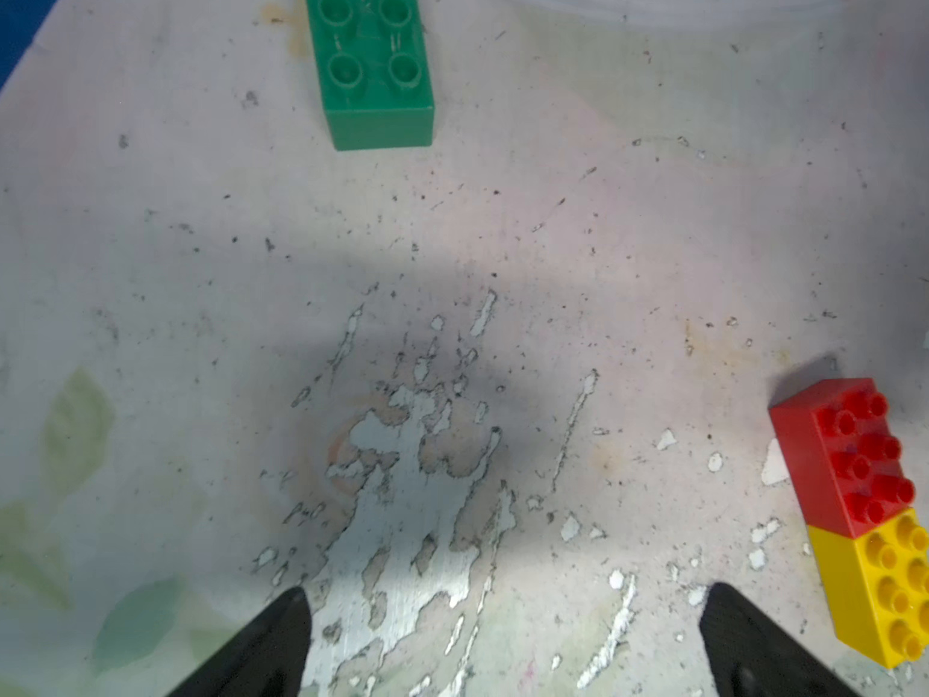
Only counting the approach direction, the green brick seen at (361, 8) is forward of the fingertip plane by 8.6cm.
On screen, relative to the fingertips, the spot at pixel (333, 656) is lower.
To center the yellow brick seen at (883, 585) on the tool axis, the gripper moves 13.8cm to the right and 4.8cm down.
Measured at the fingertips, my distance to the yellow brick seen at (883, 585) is 15.0cm.
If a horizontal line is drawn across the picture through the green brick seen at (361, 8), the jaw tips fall below it.
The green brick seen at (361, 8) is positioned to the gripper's left.
